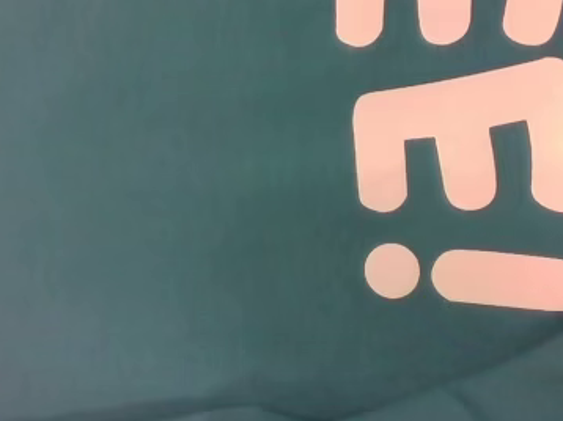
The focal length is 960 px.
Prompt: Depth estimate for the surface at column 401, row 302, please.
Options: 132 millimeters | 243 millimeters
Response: 243 millimeters

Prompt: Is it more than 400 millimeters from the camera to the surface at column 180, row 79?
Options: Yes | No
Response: No

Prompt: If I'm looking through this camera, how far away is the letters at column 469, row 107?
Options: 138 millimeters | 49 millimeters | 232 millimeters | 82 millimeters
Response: 232 millimeters

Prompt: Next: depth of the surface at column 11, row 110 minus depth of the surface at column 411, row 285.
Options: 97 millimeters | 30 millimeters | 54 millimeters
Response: 54 millimeters

